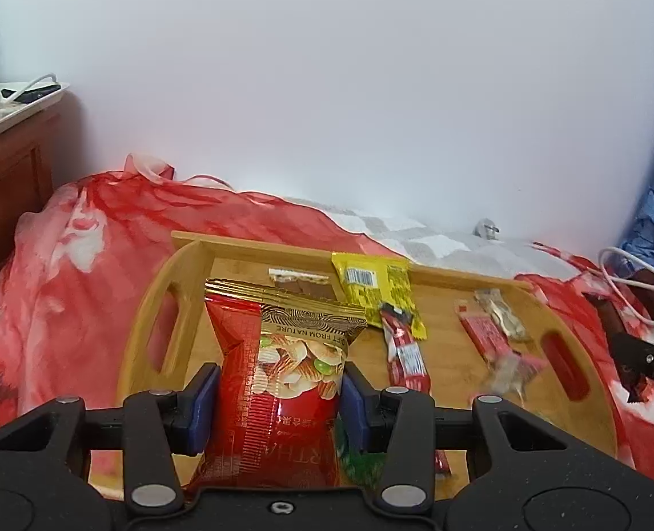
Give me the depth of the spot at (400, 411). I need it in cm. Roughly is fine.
Looks like 9 cm.

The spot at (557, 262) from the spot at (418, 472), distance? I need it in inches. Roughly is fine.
The distance is about 26 in.

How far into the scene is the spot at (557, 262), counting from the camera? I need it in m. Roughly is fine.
Estimated at 0.61 m.

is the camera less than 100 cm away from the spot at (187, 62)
Yes

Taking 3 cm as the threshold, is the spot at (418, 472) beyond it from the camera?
Yes

